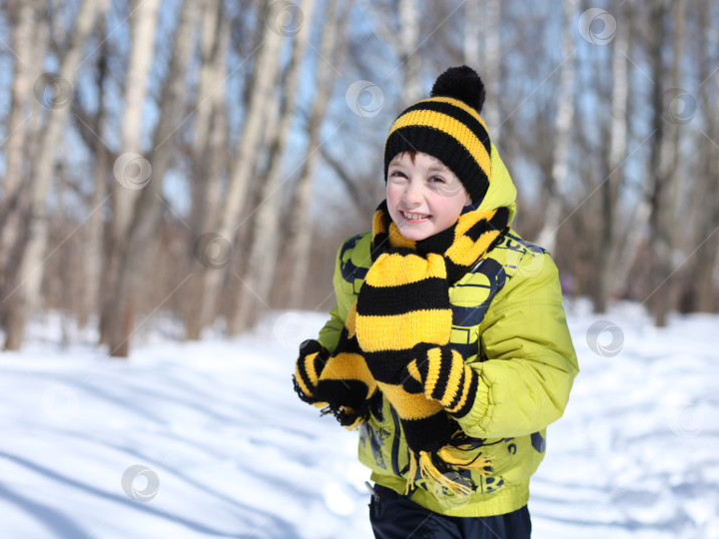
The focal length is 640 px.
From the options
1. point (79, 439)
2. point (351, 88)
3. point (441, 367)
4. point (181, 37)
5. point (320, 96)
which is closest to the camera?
point (441, 367)

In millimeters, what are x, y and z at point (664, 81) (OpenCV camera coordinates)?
(5086, -3139, 10714)

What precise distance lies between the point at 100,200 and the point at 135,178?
235 cm

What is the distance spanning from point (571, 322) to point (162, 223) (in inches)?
304

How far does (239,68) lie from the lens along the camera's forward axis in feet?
41.0

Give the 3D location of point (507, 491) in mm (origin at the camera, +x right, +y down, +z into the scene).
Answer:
(386, 579, 1668)

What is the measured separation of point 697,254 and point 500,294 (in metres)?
15.7

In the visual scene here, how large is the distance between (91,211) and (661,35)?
9.37 metres

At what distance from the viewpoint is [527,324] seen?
61.1 inches

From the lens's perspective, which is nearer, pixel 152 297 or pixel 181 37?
pixel 181 37

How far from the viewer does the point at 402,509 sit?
170 centimetres

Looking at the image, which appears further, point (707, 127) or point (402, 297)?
point (707, 127)

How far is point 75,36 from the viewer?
6.51 metres

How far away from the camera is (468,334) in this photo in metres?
1.59

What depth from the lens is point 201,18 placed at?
9.85 metres

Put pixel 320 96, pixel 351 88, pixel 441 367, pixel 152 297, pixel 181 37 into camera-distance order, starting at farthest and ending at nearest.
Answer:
pixel 351 88, pixel 320 96, pixel 152 297, pixel 181 37, pixel 441 367

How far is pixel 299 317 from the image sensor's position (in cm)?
1224

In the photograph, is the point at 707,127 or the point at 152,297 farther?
the point at 707,127

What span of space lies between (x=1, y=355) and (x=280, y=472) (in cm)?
418

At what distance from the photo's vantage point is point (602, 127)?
13.5 metres

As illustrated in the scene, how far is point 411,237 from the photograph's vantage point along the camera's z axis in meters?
1.64

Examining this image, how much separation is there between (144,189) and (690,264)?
1404 cm

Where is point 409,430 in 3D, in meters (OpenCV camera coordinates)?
(0.12, 0.39, 1.53)
